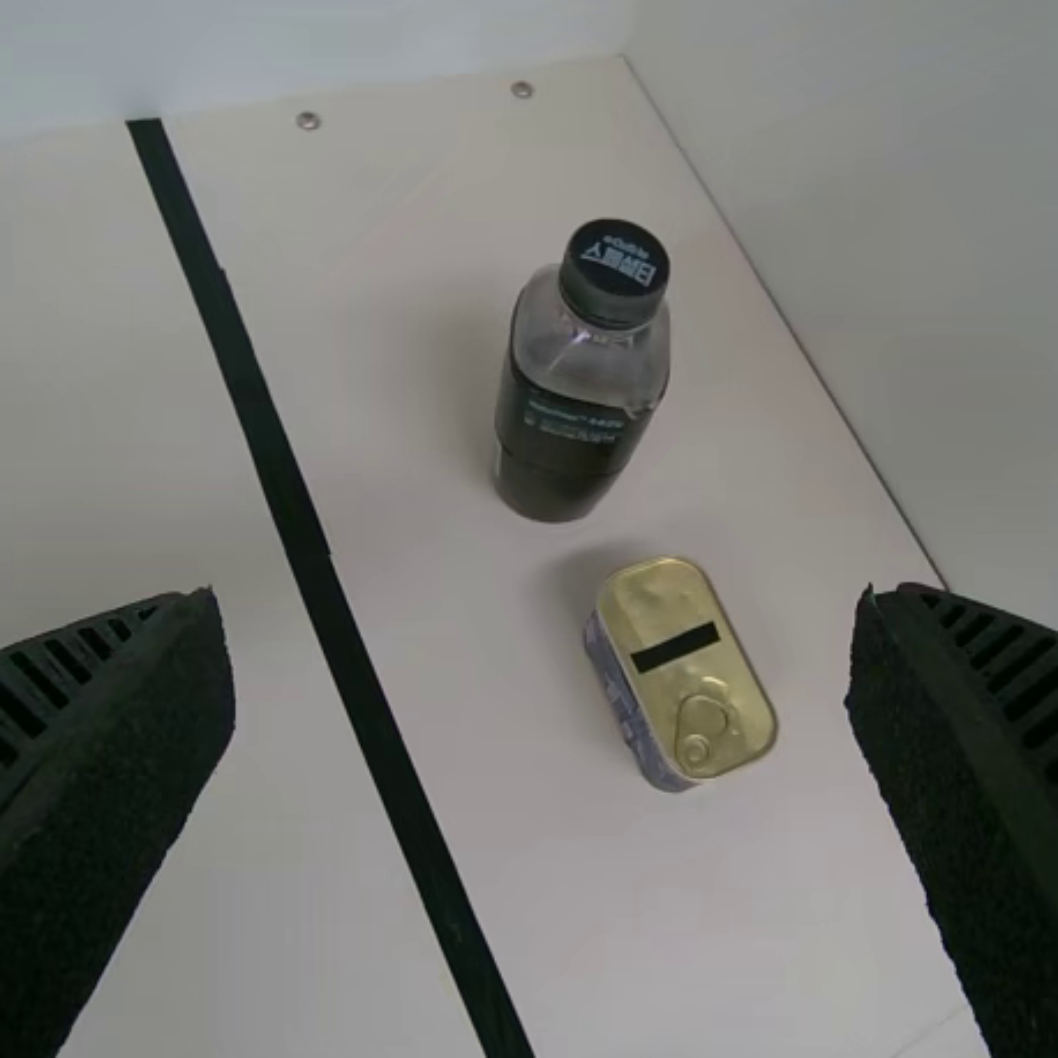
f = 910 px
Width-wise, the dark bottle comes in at 68 millimetres.
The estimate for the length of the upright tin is 99 millimetres.
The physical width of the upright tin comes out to 64 millimetres.
